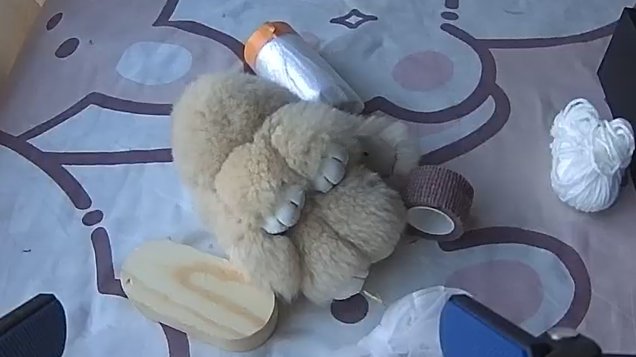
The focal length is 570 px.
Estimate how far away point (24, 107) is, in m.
0.452
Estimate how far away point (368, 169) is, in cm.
34.0
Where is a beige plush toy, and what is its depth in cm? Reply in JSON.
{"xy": [292, 191], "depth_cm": 29.2}
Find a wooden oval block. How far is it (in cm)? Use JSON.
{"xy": [200, 297], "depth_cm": 30.6}
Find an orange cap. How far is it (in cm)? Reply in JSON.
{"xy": [262, 37], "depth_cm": 39.3}
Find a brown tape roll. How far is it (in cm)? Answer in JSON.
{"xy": [441, 199], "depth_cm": 30.0}
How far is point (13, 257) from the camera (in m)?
0.364
